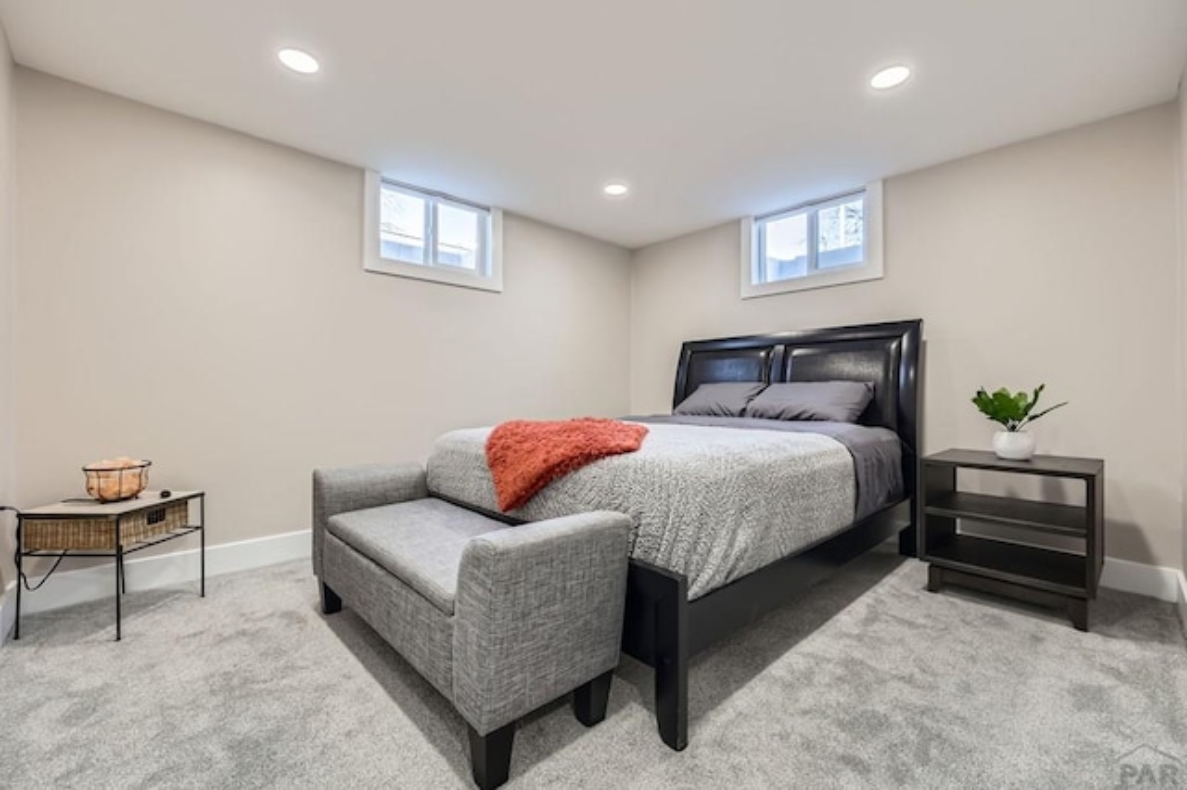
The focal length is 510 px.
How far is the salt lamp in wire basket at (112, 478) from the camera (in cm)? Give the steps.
Edges: (83, 474), (151, 464)
Actual span ≈ 29.1 cm
Apparent span = √((151 − 83)² + (474 − 464)²) = 69 px
Distance from the camera = focal length × actual span ÷ apparent span = 510 × 29.1 ÷ 69 = 215.1 cm
